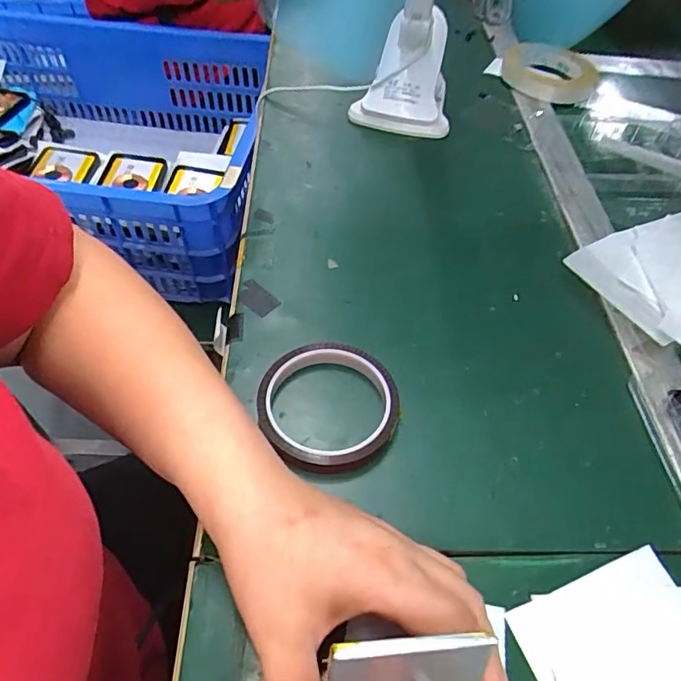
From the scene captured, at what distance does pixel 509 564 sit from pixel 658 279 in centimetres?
24.9

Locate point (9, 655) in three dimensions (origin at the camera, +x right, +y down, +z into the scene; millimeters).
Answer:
(-112, 107, 175)

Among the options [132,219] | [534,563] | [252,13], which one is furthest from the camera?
[252,13]

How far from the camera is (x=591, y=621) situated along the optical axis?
0.275 metres

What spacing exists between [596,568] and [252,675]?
0.196m

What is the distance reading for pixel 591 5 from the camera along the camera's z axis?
78.2 centimetres

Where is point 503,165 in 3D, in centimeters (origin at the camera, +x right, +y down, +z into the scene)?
(17.1, -18.4, 53.8)

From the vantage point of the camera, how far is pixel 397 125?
0.562 metres

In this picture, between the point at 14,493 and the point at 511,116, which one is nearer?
the point at 14,493

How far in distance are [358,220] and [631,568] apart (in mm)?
337

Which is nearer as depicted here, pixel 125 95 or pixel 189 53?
pixel 189 53

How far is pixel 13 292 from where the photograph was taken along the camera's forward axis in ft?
0.866

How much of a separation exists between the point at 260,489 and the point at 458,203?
343mm

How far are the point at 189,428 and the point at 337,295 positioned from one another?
19.1 cm

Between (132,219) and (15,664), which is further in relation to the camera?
(132,219)

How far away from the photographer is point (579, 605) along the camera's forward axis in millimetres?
279

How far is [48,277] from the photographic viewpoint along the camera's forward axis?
0.275 metres

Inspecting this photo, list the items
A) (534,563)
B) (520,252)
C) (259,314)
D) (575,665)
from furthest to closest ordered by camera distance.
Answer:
1. (520,252)
2. (259,314)
3. (534,563)
4. (575,665)

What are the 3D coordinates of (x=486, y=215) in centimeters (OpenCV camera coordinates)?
(13.6, -11.6, 47.8)

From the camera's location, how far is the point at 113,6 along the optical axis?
3.069 ft

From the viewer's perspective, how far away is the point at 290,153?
0.522m

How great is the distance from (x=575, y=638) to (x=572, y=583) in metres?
0.027

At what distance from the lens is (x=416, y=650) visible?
0.187m
